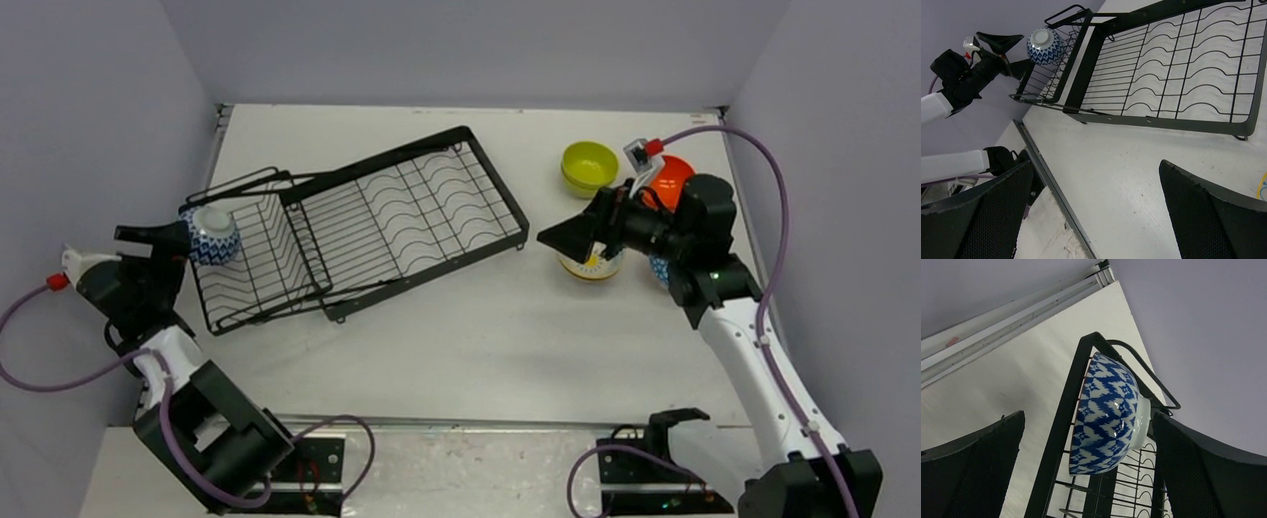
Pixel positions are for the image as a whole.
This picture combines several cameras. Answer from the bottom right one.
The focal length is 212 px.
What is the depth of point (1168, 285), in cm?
50.2
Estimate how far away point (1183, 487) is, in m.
0.092
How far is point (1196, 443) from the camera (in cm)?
8.5
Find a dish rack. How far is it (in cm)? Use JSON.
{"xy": [1055, 437], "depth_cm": 16.5}
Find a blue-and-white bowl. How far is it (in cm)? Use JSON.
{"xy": [1105, 415], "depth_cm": 14.9}
